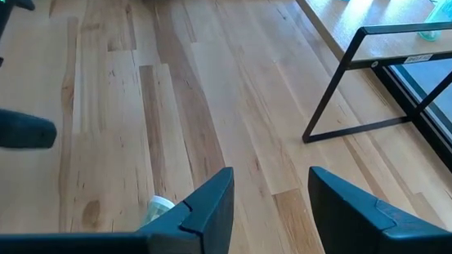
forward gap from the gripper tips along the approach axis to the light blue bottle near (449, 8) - 20.8 centimeters
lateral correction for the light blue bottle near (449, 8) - right
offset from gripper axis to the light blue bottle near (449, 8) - right by 19.8 centimeters; up by 8.0 centimeters
